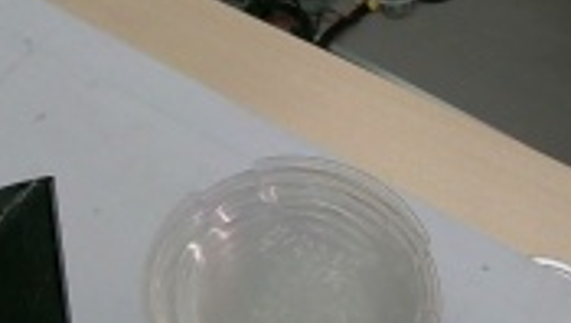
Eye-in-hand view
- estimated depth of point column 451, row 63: 133.4 cm
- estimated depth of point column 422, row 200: 33.5 cm
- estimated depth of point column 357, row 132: 37.3 cm
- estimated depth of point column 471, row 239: 32.5 cm
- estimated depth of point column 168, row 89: 37.6 cm
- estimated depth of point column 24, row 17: 41.0 cm
